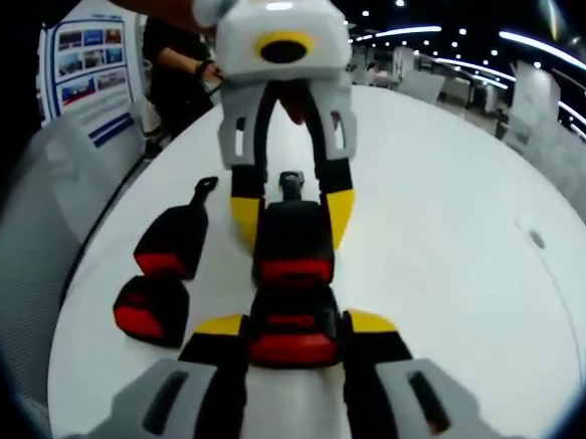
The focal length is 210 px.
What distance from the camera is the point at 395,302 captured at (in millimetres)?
129

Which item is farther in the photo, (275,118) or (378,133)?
(275,118)

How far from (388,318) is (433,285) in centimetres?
5.1

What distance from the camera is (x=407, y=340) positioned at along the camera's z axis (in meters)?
0.107

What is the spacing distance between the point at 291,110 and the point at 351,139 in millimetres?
57

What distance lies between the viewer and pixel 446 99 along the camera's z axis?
3.622 m

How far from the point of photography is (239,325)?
0.292 ft

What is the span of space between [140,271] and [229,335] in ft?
0.437

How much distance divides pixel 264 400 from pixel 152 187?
30.8cm

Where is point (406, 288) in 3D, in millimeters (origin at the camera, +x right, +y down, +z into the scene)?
(85, 51, 136)

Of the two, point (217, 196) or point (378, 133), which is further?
point (378, 133)

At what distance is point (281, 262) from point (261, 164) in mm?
71

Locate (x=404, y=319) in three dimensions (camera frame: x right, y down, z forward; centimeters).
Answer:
(7.6, 6.8, 11.8)

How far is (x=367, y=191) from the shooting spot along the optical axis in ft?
0.758

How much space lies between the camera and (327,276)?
5.02 inches

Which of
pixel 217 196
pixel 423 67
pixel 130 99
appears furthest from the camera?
pixel 423 67

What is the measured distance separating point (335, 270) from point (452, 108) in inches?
223.78

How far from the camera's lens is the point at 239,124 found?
13.5 centimetres

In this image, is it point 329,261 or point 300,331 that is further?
point 329,261

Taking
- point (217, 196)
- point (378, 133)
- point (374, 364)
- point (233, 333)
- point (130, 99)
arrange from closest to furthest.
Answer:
point (374, 364), point (233, 333), point (217, 196), point (378, 133), point (130, 99)

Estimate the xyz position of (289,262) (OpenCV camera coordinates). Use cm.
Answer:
(-0.2, 2.6, 12.4)

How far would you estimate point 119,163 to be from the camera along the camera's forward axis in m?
1.267

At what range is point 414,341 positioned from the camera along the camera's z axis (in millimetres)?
105
